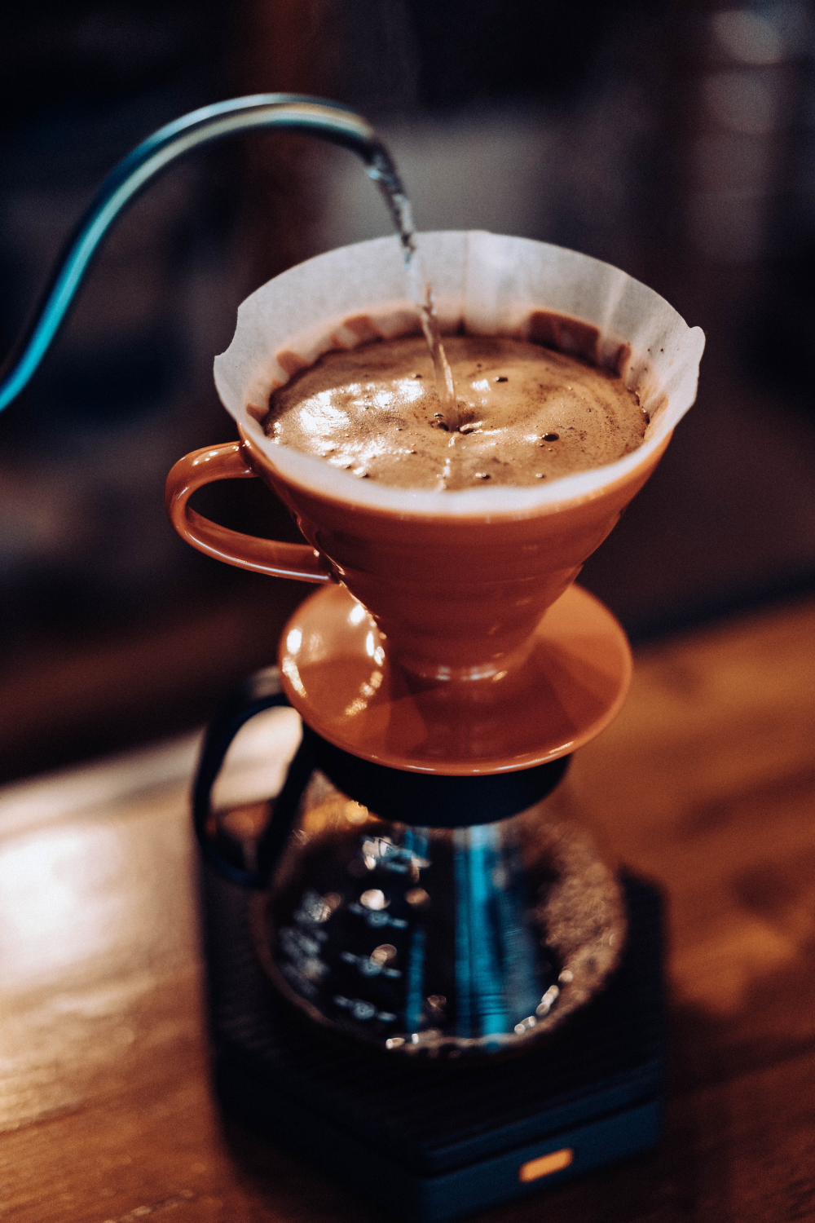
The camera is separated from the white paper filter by 40.7 centimetres.
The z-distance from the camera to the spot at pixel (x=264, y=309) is 38.2 centimetres.
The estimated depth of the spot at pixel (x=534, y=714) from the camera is 40.7 centimetres.
